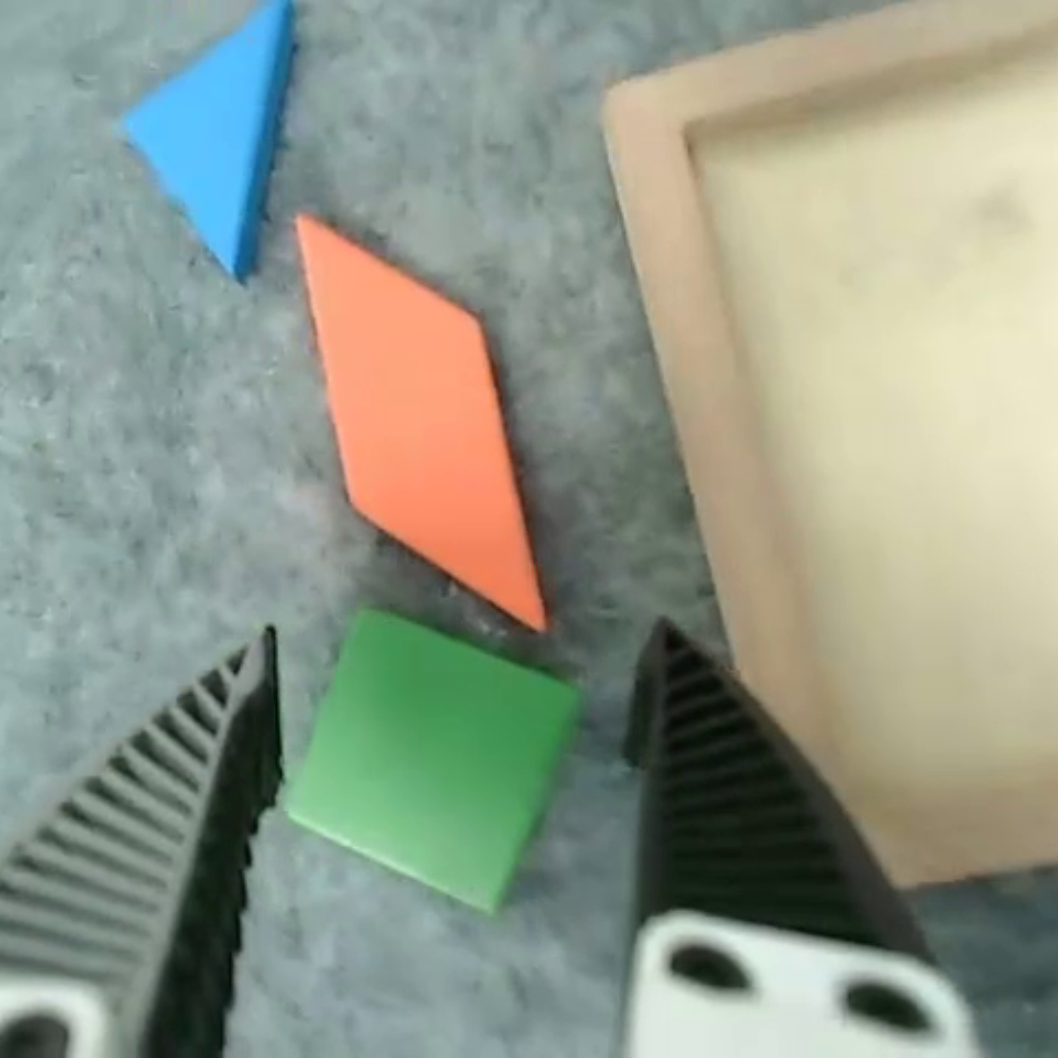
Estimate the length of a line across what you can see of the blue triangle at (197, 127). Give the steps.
Real span ≈ 2.5 cm
Opposite edges: (126, 114), (273, 141)
Apparent span = sqrt((273 - 126)^2 + (141 - 114)^2) = 149 px
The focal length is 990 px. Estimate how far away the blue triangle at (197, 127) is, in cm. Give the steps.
Distance from the camera = focal length * real span / apparent span = 990 * 2.5 / 149 = 16.6 cm
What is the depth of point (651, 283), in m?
0.147
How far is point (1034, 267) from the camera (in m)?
0.144
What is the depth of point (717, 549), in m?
0.143
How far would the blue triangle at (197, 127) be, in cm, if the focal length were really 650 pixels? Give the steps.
Distance from the camera = focal length * real span / apparent span = 650 * 2.5 / 149 = 10.9 cm
